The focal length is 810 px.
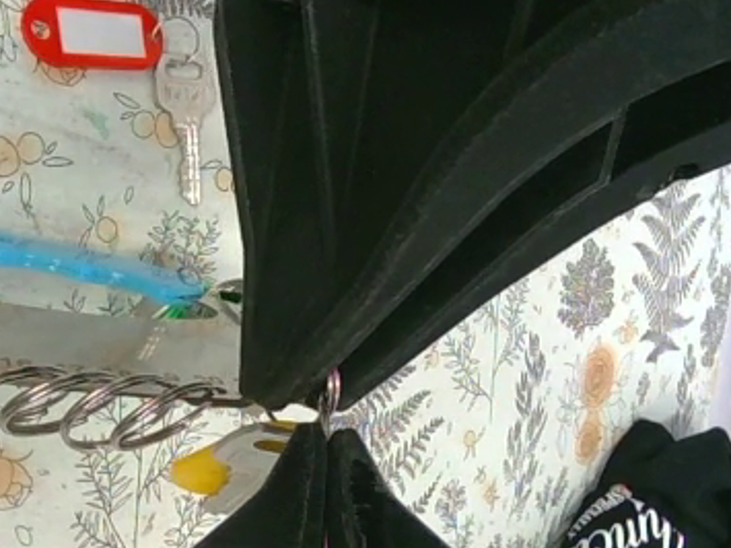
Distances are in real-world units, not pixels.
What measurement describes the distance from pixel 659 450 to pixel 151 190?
393mm

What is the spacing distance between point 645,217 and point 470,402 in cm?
19.6

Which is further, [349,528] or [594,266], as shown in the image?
[594,266]

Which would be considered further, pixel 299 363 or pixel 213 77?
pixel 213 77

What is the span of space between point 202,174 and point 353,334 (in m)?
0.179

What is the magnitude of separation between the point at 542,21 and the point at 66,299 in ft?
0.677

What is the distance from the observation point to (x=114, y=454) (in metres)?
0.282

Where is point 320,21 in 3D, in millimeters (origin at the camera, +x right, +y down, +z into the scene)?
(-7, -38, 125)

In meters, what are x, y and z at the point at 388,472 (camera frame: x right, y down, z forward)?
(0.011, 0.096, 0.383)

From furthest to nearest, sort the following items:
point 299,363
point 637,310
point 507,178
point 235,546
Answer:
1. point 637,310
2. point 299,363
3. point 507,178
4. point 235,546

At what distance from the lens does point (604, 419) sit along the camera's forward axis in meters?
0.521

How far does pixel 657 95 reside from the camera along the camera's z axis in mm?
116

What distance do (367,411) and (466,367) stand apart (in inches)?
2.82

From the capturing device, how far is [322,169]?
5.19 inches

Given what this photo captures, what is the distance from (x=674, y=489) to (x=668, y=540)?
0.042m

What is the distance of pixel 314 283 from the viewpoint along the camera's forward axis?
0.140 m

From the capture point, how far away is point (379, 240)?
128 mm

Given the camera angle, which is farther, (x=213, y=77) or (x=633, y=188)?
(x=213, y=77)

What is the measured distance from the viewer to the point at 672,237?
560 millimetres

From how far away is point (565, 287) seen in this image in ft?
1.552

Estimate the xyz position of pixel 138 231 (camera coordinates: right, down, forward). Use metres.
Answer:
(-0.080, -0.015, 0.282)

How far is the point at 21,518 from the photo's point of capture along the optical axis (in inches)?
10.20

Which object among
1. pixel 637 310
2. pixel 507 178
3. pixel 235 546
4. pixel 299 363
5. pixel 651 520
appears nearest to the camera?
pixel 235 546
